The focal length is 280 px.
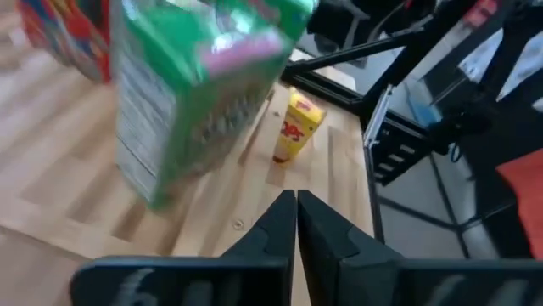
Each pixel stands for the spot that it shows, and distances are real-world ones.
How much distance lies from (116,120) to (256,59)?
0.496ft

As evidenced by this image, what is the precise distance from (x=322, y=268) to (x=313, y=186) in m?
0.440

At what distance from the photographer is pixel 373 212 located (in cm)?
52.8

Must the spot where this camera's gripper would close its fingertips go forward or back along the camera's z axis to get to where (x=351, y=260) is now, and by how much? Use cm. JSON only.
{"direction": "back", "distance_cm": 5.3}

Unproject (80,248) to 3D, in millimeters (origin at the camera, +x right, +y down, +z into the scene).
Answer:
(-112, 54, 158)

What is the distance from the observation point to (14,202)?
0.518 ft

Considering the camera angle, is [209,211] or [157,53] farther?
[209,211]

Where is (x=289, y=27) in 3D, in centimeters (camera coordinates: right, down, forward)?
(1.2, -9.3, 19.9)

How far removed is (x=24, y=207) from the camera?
15.8 cm

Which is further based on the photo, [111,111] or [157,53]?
[111,111]

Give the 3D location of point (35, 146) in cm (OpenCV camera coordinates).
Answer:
(-16.1, -0.6, 18.3)

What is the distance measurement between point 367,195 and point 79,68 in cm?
50.3

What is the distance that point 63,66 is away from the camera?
0.749ft

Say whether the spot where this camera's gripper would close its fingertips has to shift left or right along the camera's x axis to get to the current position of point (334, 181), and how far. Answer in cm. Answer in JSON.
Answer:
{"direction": "right", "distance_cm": 10.9}

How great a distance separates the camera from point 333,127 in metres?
0.651

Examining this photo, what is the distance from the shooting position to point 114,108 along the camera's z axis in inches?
8.91

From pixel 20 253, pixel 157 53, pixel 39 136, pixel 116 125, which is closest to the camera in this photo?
pixel 157 53

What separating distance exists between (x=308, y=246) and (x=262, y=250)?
28 millimetres

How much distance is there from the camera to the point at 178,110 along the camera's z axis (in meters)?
0.117

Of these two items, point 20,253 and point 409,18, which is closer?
point 20,253

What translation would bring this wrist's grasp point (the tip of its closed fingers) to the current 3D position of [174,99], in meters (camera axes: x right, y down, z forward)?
(-0.051, -0.042, 0.004)

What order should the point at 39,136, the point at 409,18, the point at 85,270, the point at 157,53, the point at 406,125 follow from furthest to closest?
the point at 409,18 > the point at 406,125 > the point at 39,136 > the point at 157,53 > the point at 85,270

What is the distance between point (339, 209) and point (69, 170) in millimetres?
416

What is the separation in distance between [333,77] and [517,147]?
2145 mm

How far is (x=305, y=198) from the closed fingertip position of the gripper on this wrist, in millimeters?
15

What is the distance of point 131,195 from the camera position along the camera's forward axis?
19.1 centimetres

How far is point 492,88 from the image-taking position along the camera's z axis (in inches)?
24.63
